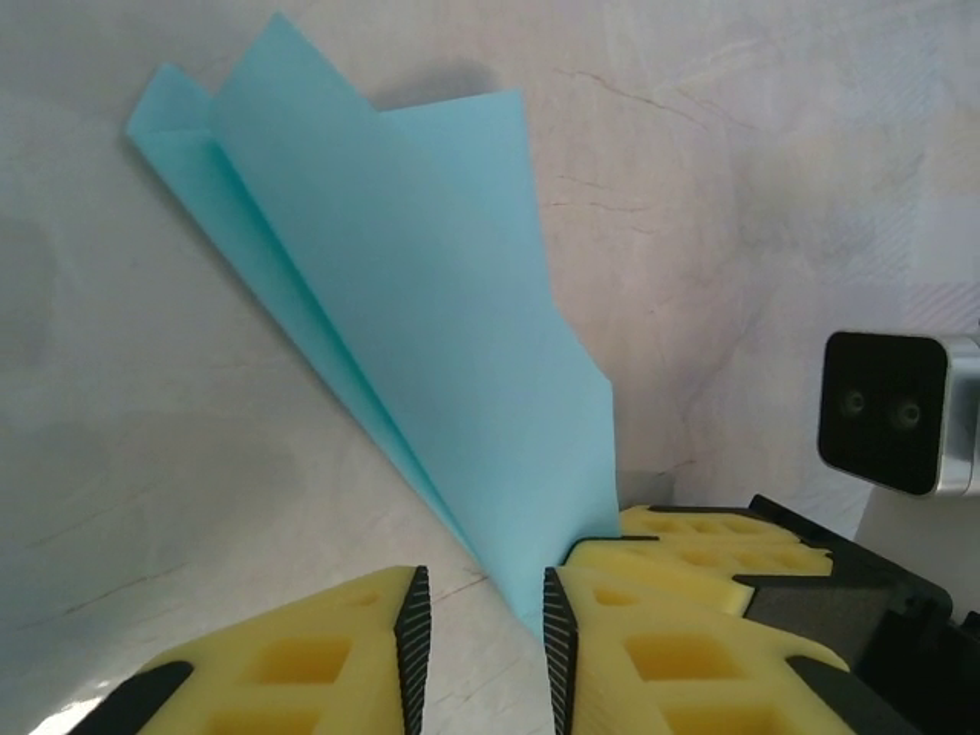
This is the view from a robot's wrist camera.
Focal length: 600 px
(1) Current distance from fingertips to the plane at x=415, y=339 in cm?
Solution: 4.7 cm.
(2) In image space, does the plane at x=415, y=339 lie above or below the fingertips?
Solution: Above.
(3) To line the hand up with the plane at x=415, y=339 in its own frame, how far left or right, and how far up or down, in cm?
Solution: Left: 1.3 cm, up: 2.8 cm.
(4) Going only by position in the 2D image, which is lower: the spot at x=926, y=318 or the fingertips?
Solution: The fingertips.
